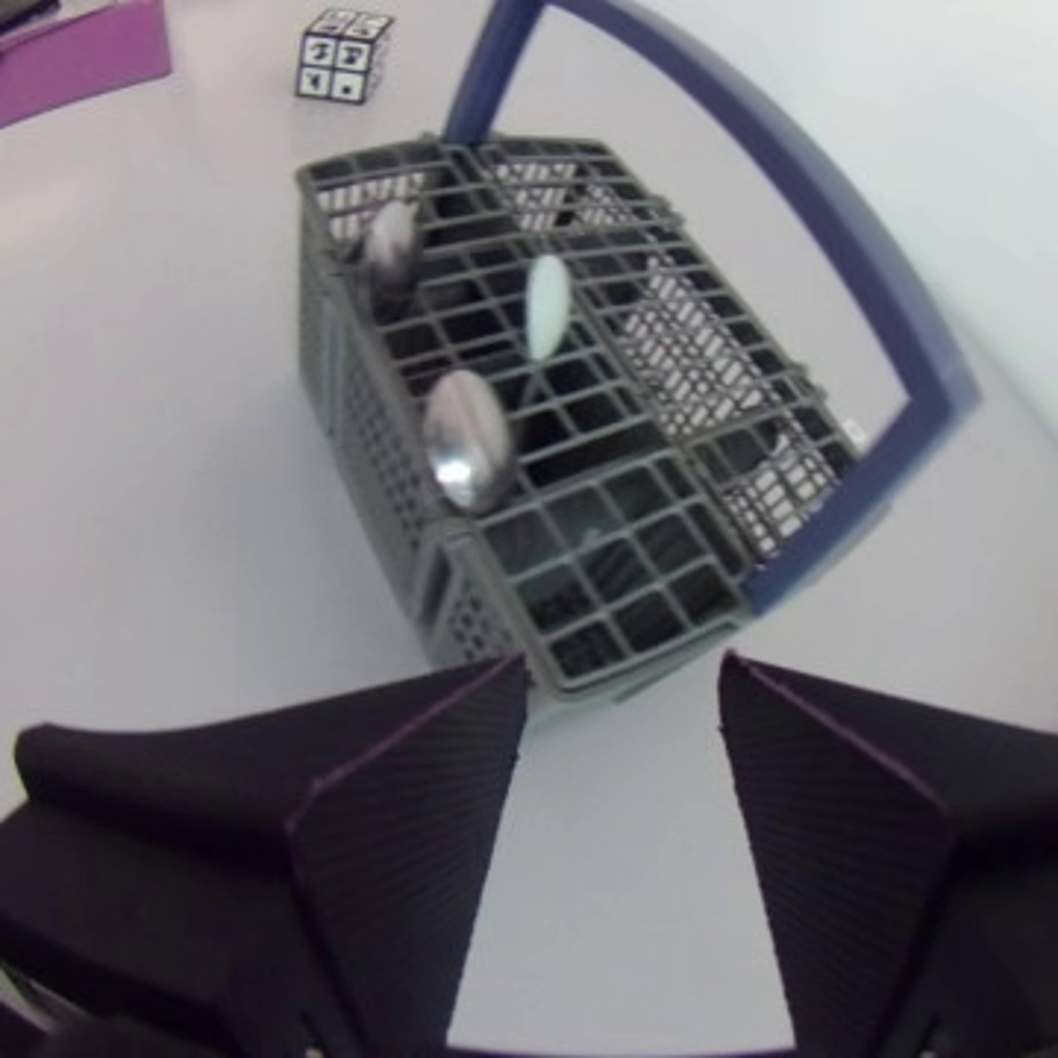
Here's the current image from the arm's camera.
Does a 13 mm opening suffice to grasp the utensil at pixel (465, 421) across its width? -> No
how long the utensil at pixel (465, 421) is (millimeters)? -> 37 mm
